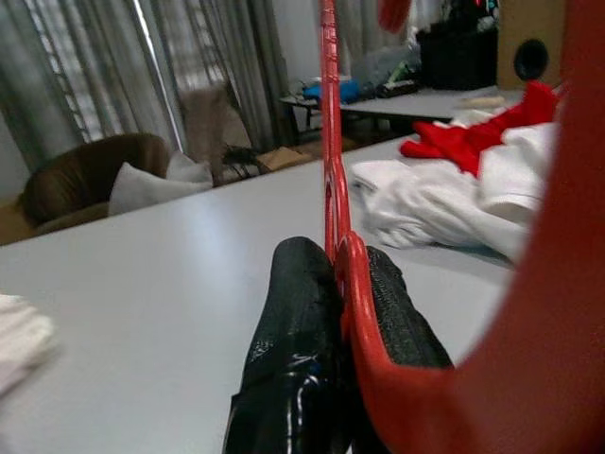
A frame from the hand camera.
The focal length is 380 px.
So is the spot at pixel 503,267 further from the camera than 20cm, would you say? Write 1 for yes and 0 for no. 1
Is the spot at pixel 392,301 at less than 4cm from the camera? Write 1 for yes and 0 for no. 0
please estimate depth for the spot at pixel 425,323 ~6.8cm
